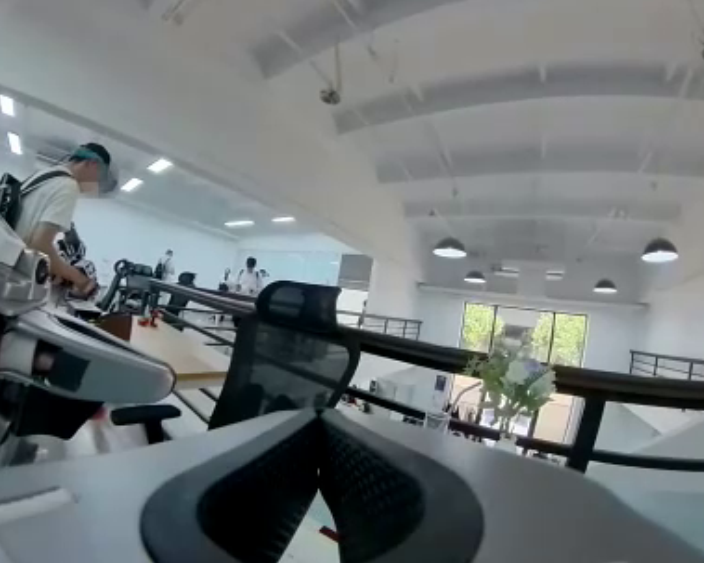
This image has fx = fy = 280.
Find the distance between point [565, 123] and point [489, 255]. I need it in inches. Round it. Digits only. 147
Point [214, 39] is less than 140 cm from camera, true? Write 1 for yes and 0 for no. 0
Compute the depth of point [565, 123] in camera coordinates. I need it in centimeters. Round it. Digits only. 296
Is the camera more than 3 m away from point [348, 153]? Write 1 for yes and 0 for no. 1
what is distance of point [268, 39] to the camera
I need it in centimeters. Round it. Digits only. 234
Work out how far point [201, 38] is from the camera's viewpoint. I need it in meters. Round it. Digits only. 2.16
